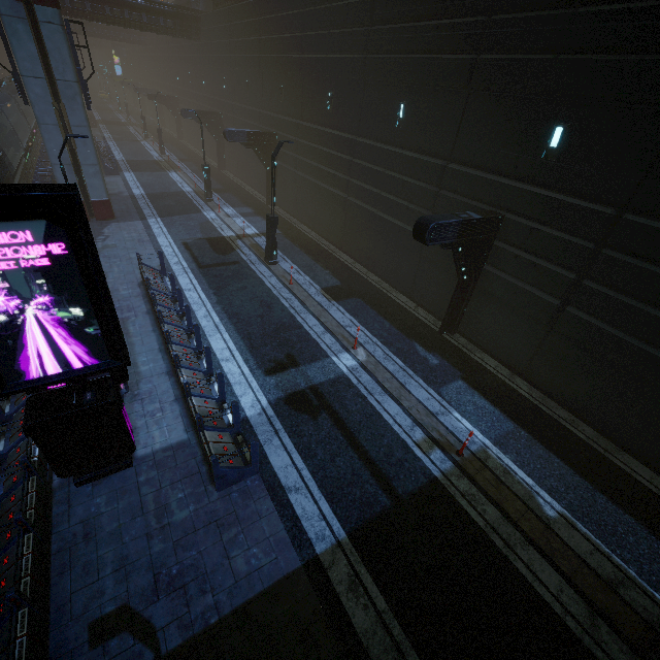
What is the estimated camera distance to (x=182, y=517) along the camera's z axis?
695cm

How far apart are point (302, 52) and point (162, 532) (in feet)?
75.8

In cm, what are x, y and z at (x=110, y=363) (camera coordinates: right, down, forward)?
(-409, 63, 616)

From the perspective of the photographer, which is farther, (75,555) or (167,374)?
(167,374)

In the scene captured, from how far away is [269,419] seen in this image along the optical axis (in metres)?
9.23

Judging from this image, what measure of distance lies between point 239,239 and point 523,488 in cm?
1772

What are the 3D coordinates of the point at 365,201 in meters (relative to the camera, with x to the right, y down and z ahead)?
(1.81, -6.53, 16.78)

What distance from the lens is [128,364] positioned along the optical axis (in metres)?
6.32

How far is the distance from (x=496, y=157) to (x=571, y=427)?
9.09 m

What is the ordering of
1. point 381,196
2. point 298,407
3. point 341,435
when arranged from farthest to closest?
1. point 381,196
2. point 298,407
3. point 341,435

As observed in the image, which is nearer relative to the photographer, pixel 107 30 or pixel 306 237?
pixel 306 237

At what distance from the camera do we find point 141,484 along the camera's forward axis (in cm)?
740

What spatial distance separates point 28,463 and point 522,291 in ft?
45.2

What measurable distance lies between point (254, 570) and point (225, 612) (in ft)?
2.43

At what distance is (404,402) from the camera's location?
33.8 feet

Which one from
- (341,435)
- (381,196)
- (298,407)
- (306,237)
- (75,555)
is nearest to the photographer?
(75,555)

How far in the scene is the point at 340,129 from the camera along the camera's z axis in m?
17.8

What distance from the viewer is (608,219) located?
346 inches

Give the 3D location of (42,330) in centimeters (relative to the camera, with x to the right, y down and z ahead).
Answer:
(-462, 1, 531)

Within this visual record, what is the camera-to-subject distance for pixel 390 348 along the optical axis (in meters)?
12.6

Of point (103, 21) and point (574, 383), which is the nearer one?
point (574, 383)

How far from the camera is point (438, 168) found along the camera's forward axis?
12781mm

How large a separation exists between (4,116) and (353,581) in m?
34.1
